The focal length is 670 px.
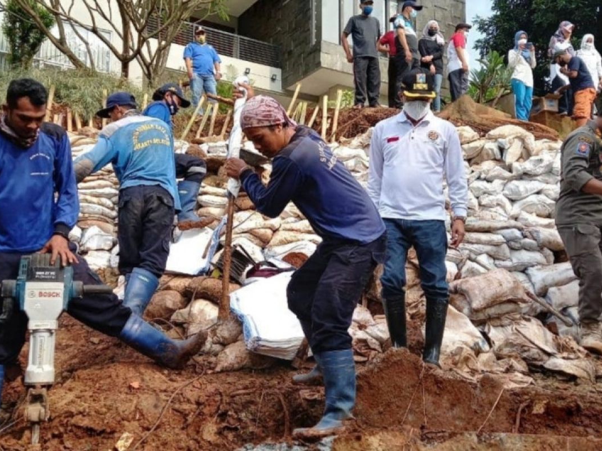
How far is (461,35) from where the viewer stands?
10.7 meters

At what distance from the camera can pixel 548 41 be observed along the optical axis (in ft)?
64.4

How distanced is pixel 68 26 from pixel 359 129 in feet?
24.5

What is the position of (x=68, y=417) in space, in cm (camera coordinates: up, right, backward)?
(-91, -110, -313)

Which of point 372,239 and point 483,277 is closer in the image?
point 372,239

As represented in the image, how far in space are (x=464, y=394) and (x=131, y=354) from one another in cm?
192

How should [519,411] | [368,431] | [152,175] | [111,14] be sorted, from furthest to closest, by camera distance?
[111,14]
[152,175]
[519,411]
[368,431]

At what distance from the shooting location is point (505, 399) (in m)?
3.36

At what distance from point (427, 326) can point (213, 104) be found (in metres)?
7.33

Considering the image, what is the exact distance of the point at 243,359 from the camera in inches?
160

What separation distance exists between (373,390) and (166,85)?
3.15m

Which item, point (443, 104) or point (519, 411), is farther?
point (443, 104)

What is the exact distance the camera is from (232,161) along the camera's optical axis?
341 centimetres

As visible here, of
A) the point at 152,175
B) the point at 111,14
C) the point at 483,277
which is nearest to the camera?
the point at 152,175

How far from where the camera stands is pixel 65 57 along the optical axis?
13.3 m

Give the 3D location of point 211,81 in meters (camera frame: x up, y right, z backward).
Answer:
(2.37, -1.48, -10.93)

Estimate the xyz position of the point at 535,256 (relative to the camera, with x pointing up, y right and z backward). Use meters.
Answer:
(-0.28, 2.12, -6.07)

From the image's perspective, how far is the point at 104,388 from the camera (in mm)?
3431

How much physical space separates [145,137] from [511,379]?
274 centimetres

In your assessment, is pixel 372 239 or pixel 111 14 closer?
pixel 372 239

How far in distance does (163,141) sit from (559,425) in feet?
9.50

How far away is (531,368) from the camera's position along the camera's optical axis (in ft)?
14.7

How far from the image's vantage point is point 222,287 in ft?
15.0
